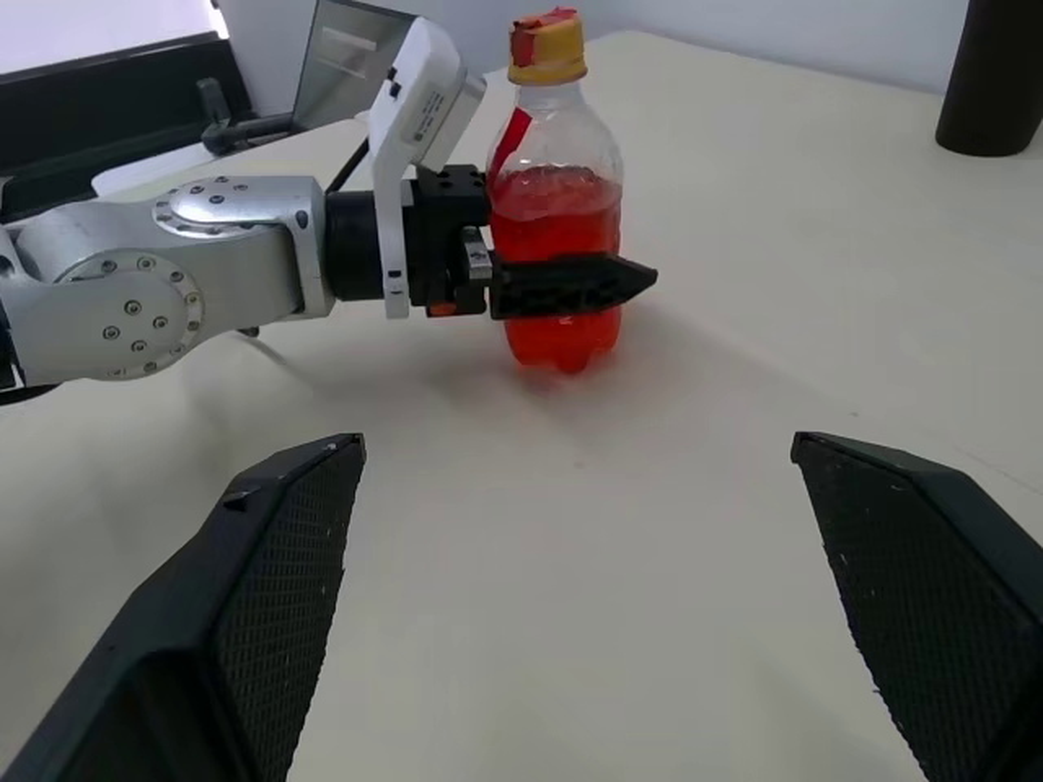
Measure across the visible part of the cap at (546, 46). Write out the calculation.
Real span ≈ 2.7 cm
Edges: (510, 46), (582, 46)
Span in pixels = 582 - 510 = 72 px
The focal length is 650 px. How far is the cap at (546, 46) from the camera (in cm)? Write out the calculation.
Distance from the camera = focal length × real span / span in pixels = 650 × 2.7 / 72 = 24.4 cm
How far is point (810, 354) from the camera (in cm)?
32.4
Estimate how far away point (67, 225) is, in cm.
23.6
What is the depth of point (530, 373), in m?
0.335
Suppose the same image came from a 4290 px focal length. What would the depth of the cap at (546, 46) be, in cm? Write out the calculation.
Distance from the camera = focal length × real span / span in pixels = 4290 × 2.7 / 72 = 160.9 cm
